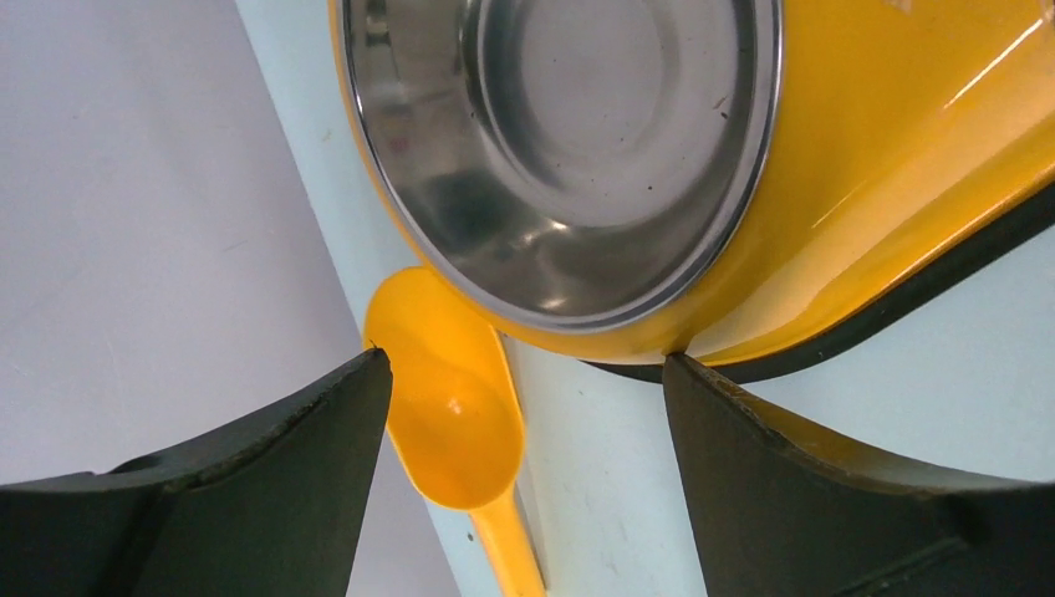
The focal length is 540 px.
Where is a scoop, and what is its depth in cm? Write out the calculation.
Position in the image: (455, 423)
Opposite edges: (397, 453), (521, 420)
Size in pixels = √((521 - 397)² + (453 - 420)²) = 128 px
Actual size ≈ 5.9 cm
Depth = focal length · actual size / size in pixels = 540 · 5.9 / 128 = 24.9 cm
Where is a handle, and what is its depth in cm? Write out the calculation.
Position in the image: (495, 519)
Opposite edges: (487, 556), (528, 542)
Size in pixels = √((528 - 487)² + (556 - 542)²) = 43 px
Actual size ≈ 2.2 cm
Depth = focal length · actual size / size in pixels = 540 · 2.2 / 43 = 27.6 cm
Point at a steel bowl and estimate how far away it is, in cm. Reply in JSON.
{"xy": [565, 117], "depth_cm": 16.7}
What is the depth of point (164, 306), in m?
0.307
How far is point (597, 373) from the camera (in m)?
0.217
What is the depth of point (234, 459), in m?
0.077
